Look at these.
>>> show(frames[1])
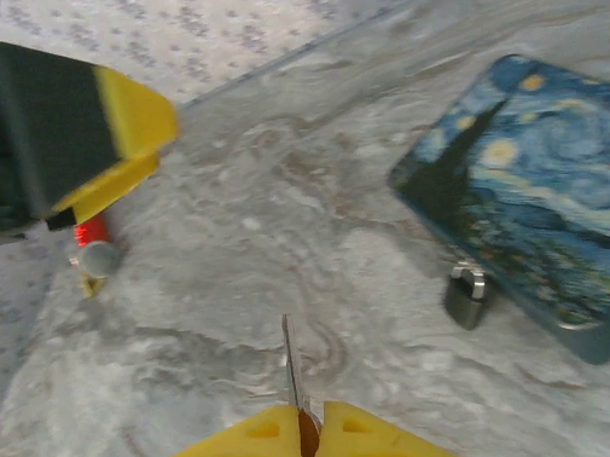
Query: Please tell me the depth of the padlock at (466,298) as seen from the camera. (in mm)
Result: Around 317mm
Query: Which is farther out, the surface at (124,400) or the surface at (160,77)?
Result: The surface at (160,77)
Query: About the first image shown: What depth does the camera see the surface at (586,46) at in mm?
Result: Around 393mm
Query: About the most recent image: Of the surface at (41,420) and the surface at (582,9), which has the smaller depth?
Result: The surface at (582,9)
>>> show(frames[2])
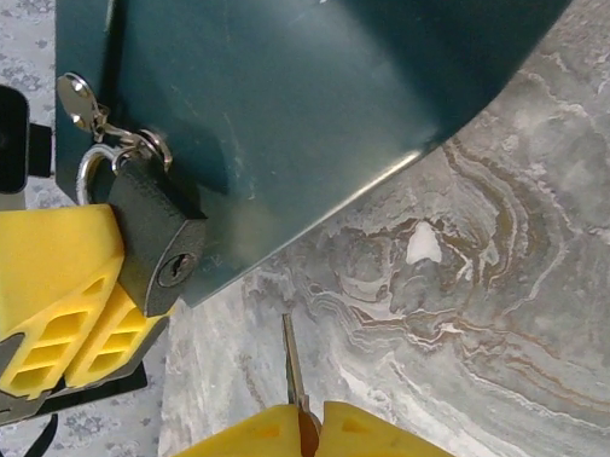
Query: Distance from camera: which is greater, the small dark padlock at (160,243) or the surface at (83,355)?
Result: The surface at (83,355)
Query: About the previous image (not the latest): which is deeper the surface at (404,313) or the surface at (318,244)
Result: The surface at (318,244)
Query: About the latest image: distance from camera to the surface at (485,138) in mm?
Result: Around 173mm
